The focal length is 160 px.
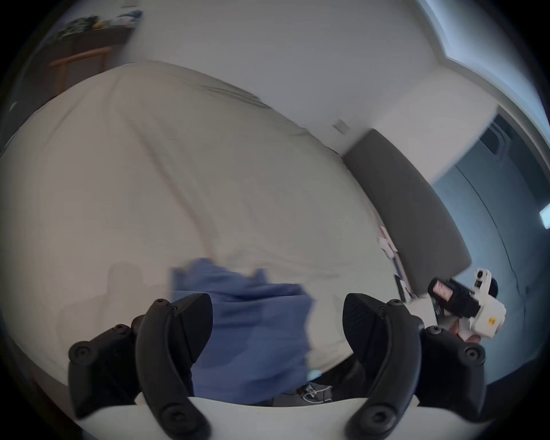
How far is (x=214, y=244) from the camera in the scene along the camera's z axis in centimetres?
24.6

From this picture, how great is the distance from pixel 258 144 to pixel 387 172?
46.30 inches

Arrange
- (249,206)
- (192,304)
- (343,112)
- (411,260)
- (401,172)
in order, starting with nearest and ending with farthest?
(192,304)
(249,206)
(411,260)
(401,172)
(343,112)

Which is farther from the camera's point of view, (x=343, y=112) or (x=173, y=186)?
(x=343, y=112)

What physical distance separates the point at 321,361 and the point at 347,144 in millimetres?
1811

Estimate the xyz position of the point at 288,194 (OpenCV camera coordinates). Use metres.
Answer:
(0.038, -0.078, 0.473)

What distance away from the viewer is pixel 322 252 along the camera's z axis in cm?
41.0

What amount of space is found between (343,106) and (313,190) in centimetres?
116.3

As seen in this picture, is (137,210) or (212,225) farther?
(212,225)

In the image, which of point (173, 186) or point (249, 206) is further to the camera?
point (249, 206)

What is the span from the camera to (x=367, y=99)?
1080mm

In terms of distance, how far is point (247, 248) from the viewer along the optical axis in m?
0.280

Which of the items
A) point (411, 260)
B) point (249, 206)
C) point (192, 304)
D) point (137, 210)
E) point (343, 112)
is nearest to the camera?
point (192, 304)

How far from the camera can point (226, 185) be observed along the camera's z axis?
340 millimetres

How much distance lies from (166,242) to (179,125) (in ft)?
1.166

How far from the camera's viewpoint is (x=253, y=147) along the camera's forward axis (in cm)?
52.4

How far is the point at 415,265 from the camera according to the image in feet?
2.738

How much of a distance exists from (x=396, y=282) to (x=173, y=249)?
3.183 ft

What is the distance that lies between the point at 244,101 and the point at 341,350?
4.000ft

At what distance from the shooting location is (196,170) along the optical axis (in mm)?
310

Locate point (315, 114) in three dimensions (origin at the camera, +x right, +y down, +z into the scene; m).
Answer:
(0.353, -0.930, 1.213)

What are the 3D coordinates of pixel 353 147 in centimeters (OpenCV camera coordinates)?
(81.8, -76.3, 148.1)

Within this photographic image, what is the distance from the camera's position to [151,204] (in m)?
0.210
